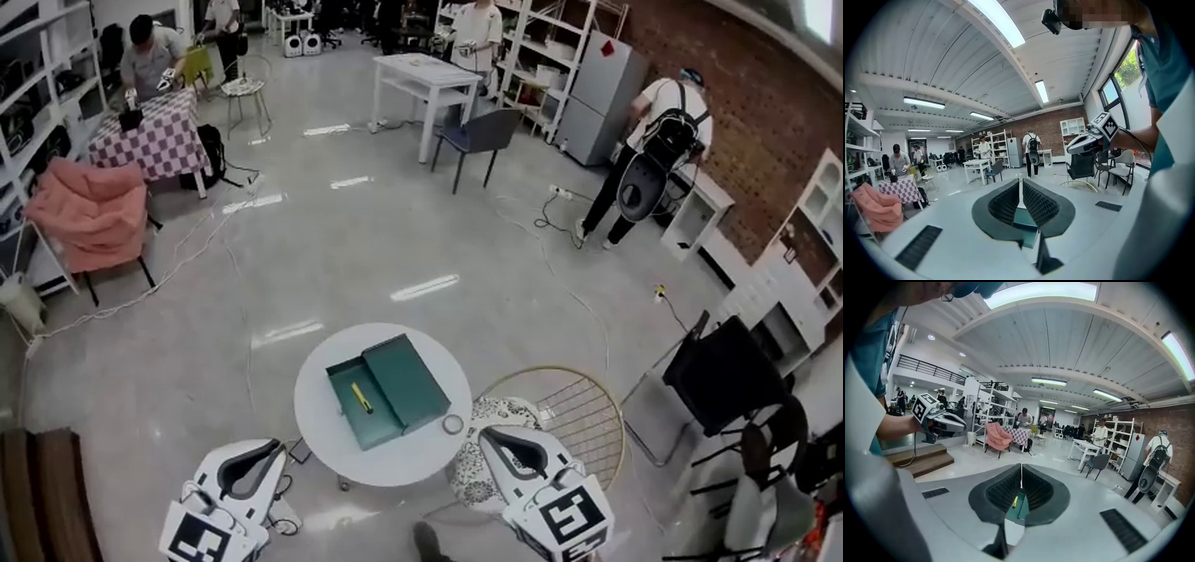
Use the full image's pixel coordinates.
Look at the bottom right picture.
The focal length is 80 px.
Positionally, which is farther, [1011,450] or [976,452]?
[1011,450]

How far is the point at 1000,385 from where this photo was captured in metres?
9.00

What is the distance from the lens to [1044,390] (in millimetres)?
4946

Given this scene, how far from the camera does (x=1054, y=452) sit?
380.5 centimetres

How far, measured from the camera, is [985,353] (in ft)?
7.57

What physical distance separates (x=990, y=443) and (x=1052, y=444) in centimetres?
399.0

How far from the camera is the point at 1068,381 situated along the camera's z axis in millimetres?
3331

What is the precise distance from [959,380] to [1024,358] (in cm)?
944.3

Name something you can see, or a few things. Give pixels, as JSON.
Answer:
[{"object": "knife", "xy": [1015, 501]}]

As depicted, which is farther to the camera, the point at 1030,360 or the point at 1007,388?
the point at 1007,388

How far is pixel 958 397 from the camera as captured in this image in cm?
838.7

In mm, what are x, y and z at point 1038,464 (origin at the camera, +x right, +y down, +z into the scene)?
(498, 1290, 2492)

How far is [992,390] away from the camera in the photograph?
8.552 ft

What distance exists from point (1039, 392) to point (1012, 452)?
446.8cm

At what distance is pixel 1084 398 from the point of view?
4425 millimetres

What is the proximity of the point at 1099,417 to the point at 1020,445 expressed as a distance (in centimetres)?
606.8

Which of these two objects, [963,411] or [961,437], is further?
[963,411]

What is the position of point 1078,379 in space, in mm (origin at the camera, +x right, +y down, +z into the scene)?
(1998, -1640, 2436)
